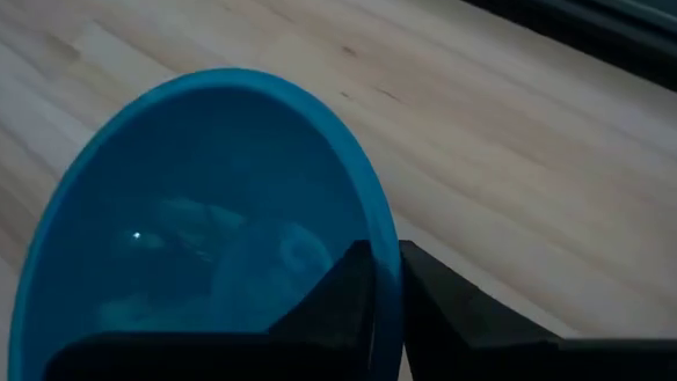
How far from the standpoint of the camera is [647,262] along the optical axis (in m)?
0.162

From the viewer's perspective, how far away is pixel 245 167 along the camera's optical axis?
15.0cm

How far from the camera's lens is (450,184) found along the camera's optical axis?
0.611 feet

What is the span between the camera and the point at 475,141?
0.629 ft

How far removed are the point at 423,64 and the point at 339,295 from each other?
17.4 cm

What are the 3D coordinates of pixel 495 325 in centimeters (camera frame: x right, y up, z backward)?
(2.6, -2.2, -6.0)

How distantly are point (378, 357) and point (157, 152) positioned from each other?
4.55 inches

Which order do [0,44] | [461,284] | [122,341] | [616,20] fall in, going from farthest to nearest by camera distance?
1. [0,44]
2. [616,20]
3. [461,284]
4. [122,341]

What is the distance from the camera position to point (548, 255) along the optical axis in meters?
0.169

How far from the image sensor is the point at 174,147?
5.87 inches

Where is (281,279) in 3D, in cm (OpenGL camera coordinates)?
(-2.3, -3.6, -15.2)

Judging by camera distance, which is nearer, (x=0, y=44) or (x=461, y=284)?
(x=461, y=284)

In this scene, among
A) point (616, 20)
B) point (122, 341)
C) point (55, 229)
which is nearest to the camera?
point (122, 341)

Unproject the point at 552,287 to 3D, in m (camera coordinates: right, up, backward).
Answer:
(0.095, -0.043, -0.164)

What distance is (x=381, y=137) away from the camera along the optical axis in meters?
0.200

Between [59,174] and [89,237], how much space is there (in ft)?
0.342

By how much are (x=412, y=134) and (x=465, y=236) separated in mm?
59

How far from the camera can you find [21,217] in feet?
0.709

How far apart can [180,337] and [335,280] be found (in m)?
0.045

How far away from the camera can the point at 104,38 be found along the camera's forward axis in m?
0.253

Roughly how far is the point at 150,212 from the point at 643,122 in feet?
0.769

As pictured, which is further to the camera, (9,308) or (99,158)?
(9,308)

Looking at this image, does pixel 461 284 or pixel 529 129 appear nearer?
pixel 461 284
